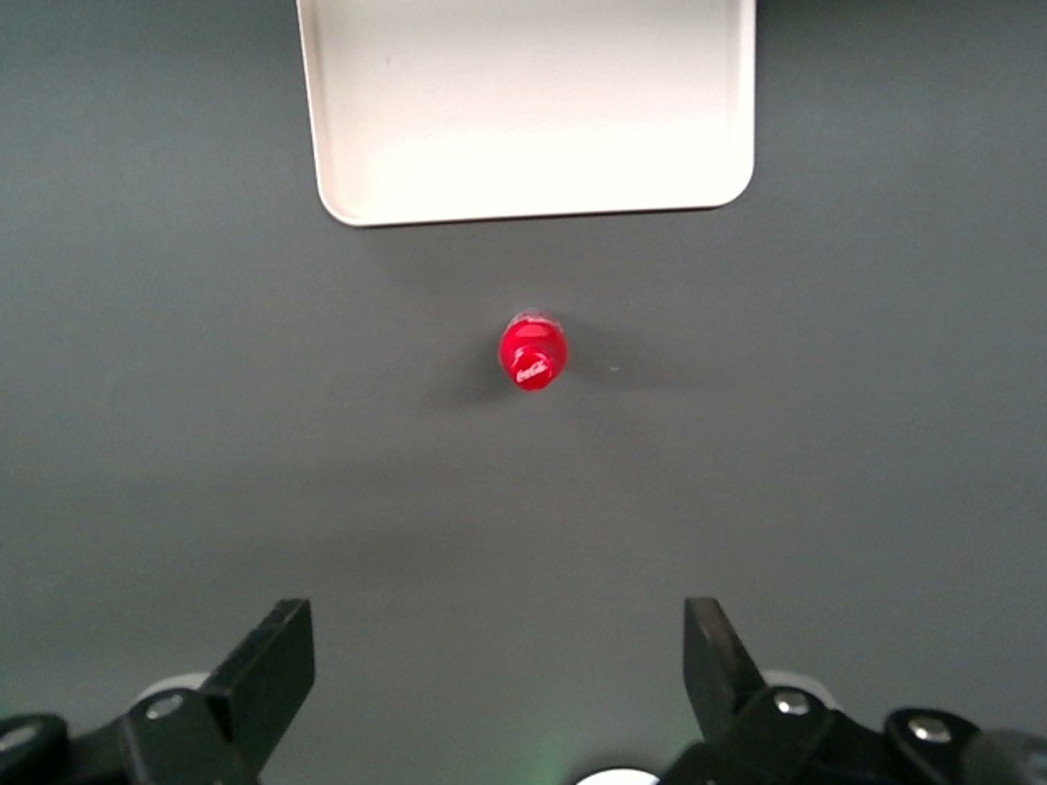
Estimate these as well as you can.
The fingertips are 0.44 metres off the table.
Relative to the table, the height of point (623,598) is 0.00 metres.
